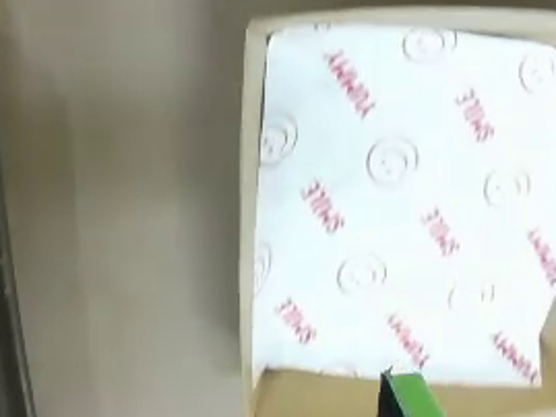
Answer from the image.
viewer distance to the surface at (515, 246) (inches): 10.6
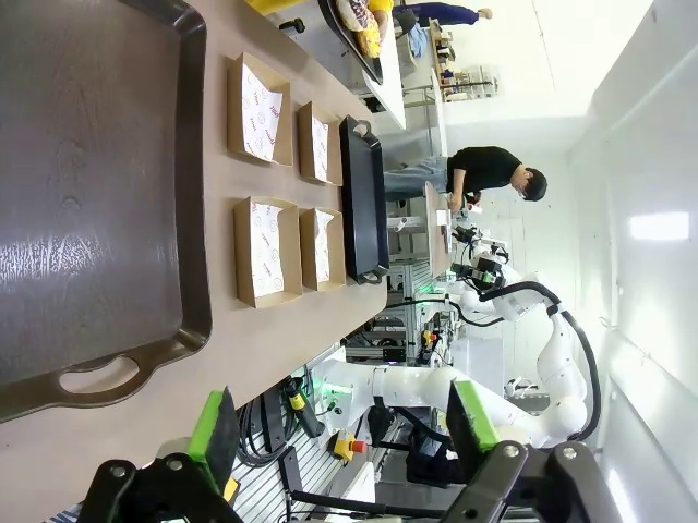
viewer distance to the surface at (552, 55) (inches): 150.2
